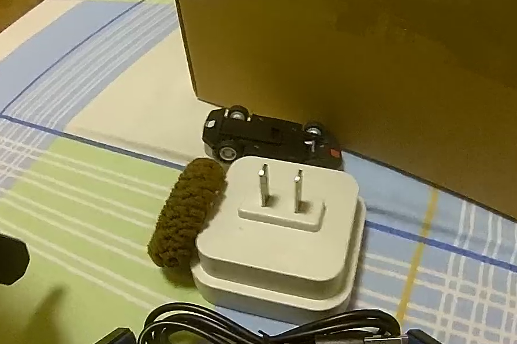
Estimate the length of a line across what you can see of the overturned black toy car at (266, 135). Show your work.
Physical span ≈ 6.3 cm
Endpoints: (202, 132), (334, 140)
Span in the image = √((334 - 202)² + (140 - 132)²) = 132 px
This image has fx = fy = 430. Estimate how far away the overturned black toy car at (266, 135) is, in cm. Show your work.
Distance from the camera = focal length · physical span / span in the image = 430 · 6.3 / 132 = 20.5 cm
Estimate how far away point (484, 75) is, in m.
0.139
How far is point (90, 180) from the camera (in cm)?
21.1
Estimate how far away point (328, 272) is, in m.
0.145
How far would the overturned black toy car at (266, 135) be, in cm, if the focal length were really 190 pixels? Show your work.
Distance from the camera = focal length · physical span / span in the image = 190 · 6.3 / 132 = 9.1 cm
